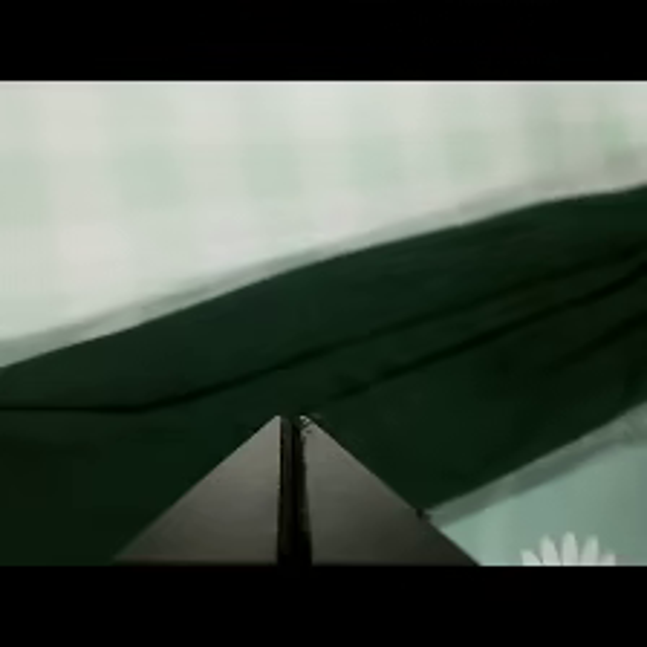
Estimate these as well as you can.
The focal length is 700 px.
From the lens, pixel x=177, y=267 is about 399 millimetres away.
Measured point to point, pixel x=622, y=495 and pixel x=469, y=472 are 136 millimetres apart.
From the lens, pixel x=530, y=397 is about 475 millimetres away.
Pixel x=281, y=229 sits 430 millimetres from the camera.
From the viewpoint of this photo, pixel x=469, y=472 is 446 millimetres away.
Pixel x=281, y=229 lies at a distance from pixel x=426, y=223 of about 108 millimetres.
